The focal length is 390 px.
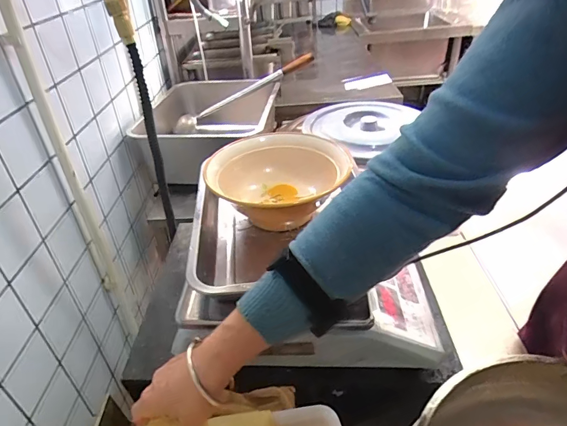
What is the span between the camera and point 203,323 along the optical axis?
1.498ft

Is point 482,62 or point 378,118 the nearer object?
point 482,62

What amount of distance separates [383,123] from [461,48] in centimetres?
137.5

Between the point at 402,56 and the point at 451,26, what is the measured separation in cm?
28.6

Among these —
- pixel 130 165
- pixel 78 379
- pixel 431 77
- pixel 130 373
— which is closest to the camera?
pixel 130 373

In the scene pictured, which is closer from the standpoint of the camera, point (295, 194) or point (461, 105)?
point (461, 105)

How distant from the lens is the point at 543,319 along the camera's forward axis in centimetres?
62.4

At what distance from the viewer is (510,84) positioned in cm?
24.3

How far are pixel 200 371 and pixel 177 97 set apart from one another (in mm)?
952

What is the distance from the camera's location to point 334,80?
1921 mm

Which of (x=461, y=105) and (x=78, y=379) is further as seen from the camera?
(x=78, y=379)

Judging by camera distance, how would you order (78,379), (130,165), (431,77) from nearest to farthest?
(78,379) → (130,165) → (431,77)

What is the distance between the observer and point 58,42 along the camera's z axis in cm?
68.5

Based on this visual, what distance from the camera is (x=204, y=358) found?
348 mm

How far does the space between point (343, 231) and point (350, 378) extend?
28.2 cm

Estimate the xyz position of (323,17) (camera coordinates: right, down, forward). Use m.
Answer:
(0.230, -1.128, 2.277)

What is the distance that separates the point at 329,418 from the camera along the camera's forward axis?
1.392 ft

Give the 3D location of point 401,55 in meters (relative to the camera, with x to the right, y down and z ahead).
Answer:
(0.602, -0.806, 2.039)

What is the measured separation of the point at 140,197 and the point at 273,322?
755 millimetres

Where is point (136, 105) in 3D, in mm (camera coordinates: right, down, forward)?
(-392, -286, 1016)

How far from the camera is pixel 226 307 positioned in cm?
48.0

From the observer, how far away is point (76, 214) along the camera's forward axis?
736mm

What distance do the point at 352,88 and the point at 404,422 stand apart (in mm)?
1152
